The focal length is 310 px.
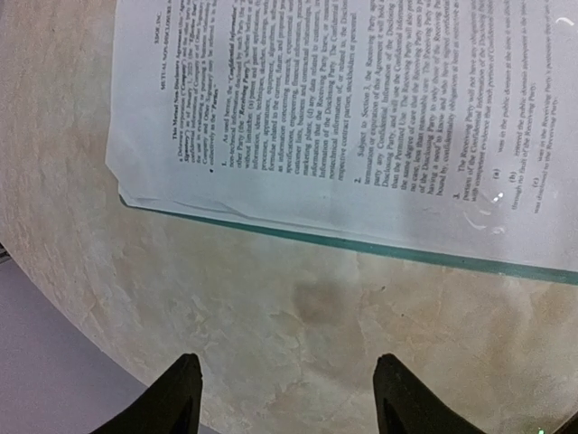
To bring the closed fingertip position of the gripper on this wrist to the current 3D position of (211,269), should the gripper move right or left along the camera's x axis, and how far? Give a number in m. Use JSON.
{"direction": "left", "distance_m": 0.047}

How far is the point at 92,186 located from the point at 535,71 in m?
0.290

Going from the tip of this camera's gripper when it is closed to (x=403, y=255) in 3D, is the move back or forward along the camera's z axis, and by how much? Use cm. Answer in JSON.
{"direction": "forward", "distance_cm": 5.1}

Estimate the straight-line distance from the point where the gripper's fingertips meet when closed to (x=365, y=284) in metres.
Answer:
0.075

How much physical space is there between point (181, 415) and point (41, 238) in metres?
0.305

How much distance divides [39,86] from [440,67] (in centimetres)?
32.1

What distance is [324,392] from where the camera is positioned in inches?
7.30

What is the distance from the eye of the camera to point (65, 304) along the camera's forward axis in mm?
282

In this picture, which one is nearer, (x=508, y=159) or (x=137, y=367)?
(x=508, y=159)

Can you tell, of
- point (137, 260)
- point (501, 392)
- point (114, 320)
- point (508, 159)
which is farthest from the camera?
point (114, 320)

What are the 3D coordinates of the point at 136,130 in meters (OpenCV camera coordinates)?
(-0.095, -0.052, 0.175)

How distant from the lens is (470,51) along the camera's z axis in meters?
0.106

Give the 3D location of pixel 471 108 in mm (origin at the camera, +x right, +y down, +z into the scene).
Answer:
(82, -46, 113)

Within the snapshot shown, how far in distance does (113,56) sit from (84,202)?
0.120 meters

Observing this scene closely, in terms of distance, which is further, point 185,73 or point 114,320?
point 114,320

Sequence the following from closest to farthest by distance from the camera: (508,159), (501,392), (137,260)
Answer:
(508,159) < (501,392) < (137,260)

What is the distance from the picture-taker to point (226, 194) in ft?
0.543

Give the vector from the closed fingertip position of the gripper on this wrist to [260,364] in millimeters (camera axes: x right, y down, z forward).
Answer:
(-19, 53, 103)

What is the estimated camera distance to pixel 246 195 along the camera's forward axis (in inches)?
6.38

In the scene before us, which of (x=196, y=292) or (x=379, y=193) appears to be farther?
(x=196, y=292)

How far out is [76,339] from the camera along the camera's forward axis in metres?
0.328

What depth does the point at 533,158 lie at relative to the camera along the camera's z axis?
4.27 inches

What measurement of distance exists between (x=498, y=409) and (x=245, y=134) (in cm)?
23.9

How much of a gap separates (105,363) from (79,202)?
232mm

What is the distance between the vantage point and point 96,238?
222 millimetres

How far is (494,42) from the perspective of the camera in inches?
3.96

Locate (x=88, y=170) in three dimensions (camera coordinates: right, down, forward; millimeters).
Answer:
(-155, -33, 205)
